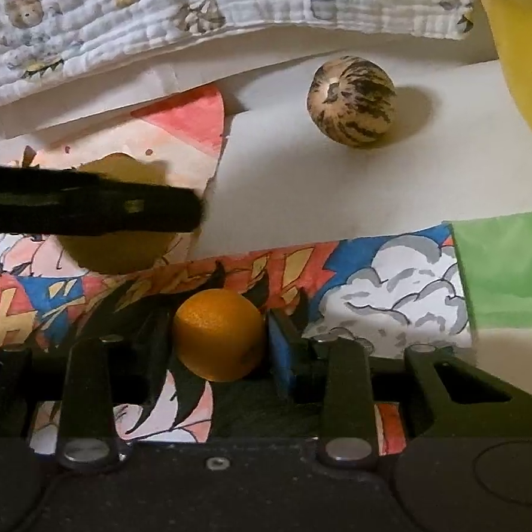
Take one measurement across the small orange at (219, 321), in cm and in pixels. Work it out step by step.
Real span ≈ 3.1 cm
Opposite edges: (219, 288), (219, 382)
Span in the image = 382 − 288 = 94 px
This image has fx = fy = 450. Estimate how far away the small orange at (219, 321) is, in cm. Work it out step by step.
Distance = focal length × real span ÷ span in the image = 450 × 3.1 ÷ 94 = 14.8 cm
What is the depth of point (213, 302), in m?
0.139
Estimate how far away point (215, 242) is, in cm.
22.8
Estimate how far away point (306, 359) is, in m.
0.099
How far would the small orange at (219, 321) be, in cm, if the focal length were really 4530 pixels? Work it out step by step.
Distance = focal length × real span ÷ span in the image = 4530 × 3.1 ÷ 94 = 149.4 cm
